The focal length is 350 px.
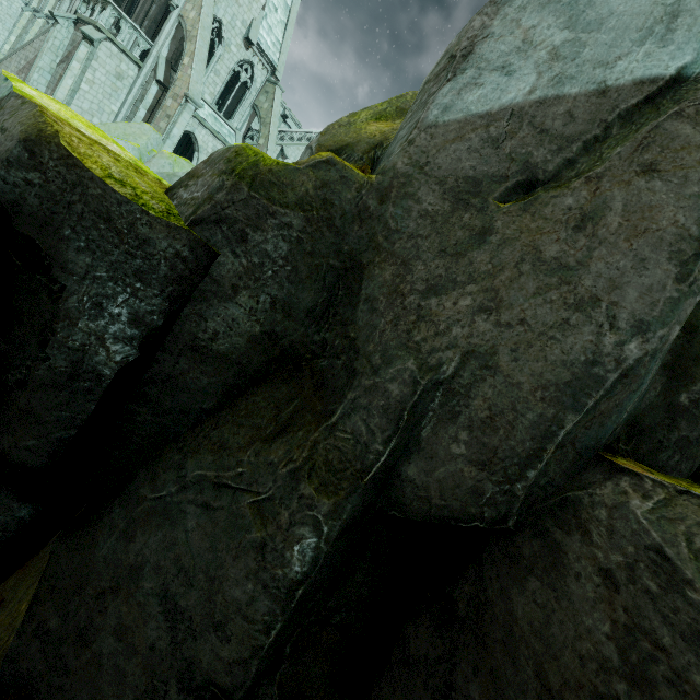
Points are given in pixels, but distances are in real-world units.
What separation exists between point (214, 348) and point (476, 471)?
2.04m

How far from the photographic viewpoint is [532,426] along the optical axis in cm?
201

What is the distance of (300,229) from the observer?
2.56m

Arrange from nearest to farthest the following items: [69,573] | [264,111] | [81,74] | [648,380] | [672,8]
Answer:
[648,380]
[672,8]
[69,573]
[81,74]
[264,111]

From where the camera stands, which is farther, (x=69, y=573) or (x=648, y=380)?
(x=69, y=573)

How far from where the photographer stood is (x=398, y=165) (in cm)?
258

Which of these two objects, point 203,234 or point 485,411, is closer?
point 485,411

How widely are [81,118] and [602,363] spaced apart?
415 cm

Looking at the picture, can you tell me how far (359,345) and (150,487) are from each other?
198 cm

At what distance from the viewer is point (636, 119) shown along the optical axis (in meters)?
2.17

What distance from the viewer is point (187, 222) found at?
8.01 ft

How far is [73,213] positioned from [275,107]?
1192 inches

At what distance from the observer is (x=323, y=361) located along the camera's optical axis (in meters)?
2.72

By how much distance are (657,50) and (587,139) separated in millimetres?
636

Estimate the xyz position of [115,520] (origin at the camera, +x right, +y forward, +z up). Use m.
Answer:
(-1.87, 2.80, -1.36)

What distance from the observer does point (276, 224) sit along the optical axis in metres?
2.51

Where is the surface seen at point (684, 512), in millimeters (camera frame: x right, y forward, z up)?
(1381, 1446, -671)

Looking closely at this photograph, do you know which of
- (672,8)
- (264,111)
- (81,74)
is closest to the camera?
(672,8)

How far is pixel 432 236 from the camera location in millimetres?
2361

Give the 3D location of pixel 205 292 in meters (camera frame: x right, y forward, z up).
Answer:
(-1.06, 2.57, 0.42)

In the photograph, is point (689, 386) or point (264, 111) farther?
point (264, 111)

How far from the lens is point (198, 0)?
66.6 ft

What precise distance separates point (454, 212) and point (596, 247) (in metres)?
0.86
